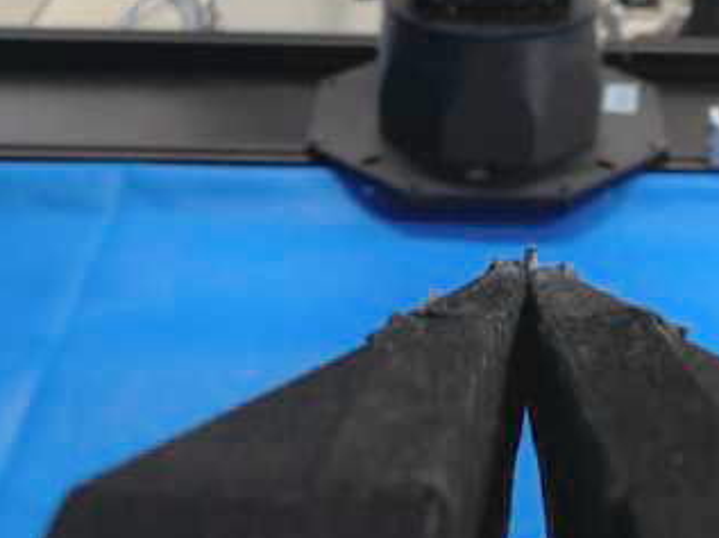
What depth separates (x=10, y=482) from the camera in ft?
1.357

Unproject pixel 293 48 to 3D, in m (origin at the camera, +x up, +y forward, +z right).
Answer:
(0.101, 0.667, -0.030)

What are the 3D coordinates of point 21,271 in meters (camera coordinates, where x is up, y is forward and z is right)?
(-0.001, 0.515, -0.118)

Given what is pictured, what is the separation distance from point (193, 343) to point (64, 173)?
14.1 centimetres

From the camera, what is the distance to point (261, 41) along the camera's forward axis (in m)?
0.668

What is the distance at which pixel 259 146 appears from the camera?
59.4 centimetres

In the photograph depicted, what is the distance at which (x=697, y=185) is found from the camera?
0.560 m

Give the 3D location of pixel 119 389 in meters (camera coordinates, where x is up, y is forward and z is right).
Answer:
(-0.037, 0.451, -0.074)

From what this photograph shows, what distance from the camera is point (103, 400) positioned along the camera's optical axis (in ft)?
1.460

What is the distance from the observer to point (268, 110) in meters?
0.630

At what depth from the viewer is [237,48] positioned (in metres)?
0.667

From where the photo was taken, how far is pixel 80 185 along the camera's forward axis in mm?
572

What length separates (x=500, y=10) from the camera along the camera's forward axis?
51.5 centimetres
